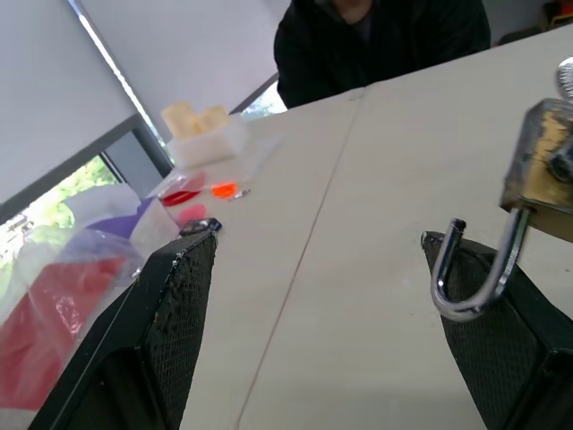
the spot at column 362, row 20-the spot at column 319, row 275 closer to camera: spot at column 319, row 275
deeper of the spot at column 47, row 377 and the spot at column 350, row 202: spot at column 350, row 202
the spot at column 61, row 21 camera distance (millimeters): 815
